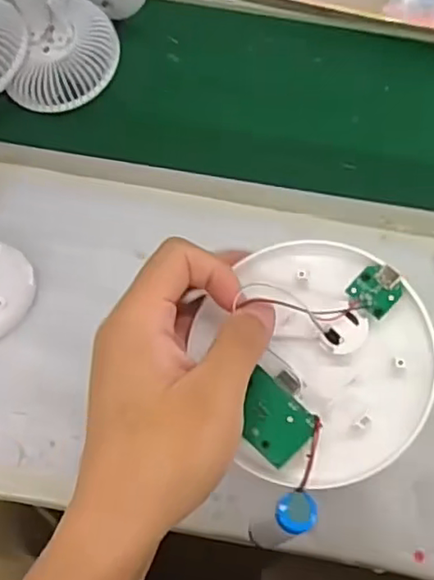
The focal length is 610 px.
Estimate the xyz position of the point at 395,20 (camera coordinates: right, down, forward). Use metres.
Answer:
(0.220, -0.331, 0.797)

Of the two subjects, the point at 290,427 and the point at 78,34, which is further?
the point at 78,34

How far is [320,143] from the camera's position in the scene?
27.05 inches

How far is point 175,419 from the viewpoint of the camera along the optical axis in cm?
22.7

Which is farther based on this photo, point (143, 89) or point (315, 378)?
point (143, 89)

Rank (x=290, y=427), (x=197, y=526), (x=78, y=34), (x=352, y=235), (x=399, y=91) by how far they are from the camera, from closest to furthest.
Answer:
(x=290, y=427)
(x=197, y=526)
(x=352, y=235)
(x=78, y=34)
(x=399, y=91)

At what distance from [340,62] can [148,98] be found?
9.12 inches

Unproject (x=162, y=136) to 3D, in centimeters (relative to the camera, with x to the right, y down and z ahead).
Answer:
(-6.0, -16.5, 67.7)

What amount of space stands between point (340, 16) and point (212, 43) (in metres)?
0.17

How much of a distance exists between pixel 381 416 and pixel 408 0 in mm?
704

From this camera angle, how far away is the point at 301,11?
790 mm

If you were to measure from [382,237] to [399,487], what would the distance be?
0.24 meters

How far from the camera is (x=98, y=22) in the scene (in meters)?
0.66

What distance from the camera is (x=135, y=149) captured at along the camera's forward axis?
666 mm

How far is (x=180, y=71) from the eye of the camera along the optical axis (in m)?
0.71

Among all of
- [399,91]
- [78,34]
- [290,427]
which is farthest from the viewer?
[399,91]

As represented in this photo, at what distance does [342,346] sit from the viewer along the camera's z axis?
27.4cm

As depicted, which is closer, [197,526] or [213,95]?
[197,526]

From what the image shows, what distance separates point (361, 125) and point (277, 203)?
0.552 feet

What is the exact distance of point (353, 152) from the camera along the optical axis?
0.69 metres

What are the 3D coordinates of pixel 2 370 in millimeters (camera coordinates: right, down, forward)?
(-174, 66, 481)

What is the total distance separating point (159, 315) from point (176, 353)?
17 mm

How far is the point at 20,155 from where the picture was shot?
621mm
